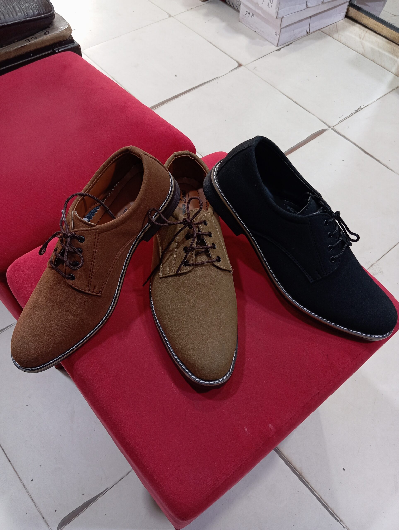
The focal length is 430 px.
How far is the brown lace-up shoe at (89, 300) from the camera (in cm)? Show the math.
Edge pixels: (150, 173), (22, 370)
Physical size parallel to the image plane ≈ 27.6 cm
Size in pixels = √((150 − 22)² + (370 − 173)²) = 235 px
Distance = focal length × physical size / size in pixels = 430 × 27.6 / 235 = 50.5 cm
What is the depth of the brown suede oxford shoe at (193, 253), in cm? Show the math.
Edge pixels: (173, 153), (207, 386)
Physical size parallel to the image plane ≈ 29.3 cm
Size in pixels = √((207 − 173)² + (386 − 153)²) = 235 px
Distance = focal length × physical size / size in pixels = 430 × 29.3 / 235 = 53.6 cm
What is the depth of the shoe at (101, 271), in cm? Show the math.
Edge pixels: (150, 154), (20, 369)
Physical size parallel to the image plane ≈ 29.7 cm
Size in pixels = √((150 − 20)² + (369 − 154)²) = 251 px
Distance = focal length × physical size / size in pixels = 430 × 29.7 / 251 = 50.9 cm
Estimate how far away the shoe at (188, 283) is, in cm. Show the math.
Edge pixels: (188, 151), (197, 384)
Physical size parallel to the image plane ≈ 29.0 cm
Size in pixels = √((197 − 188)² + (384 − 151)²) = 233 px
Distance = focal length × physical size / size in pixels = 430 × 29.0 / 233 = 53.5 cm
